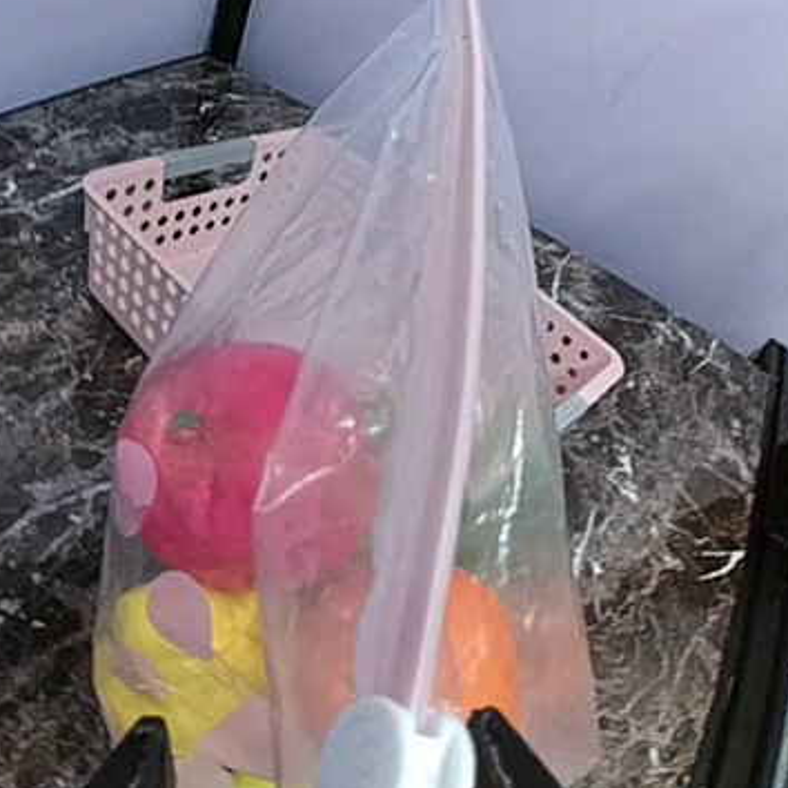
Tell me the distance from the camera to the white slider at (x=392, y=773). -> 2.8 inches.
Lateral shift needed to align the end effector with the white slider at (x=392, y=773)? -> 0.3 inches to the right.
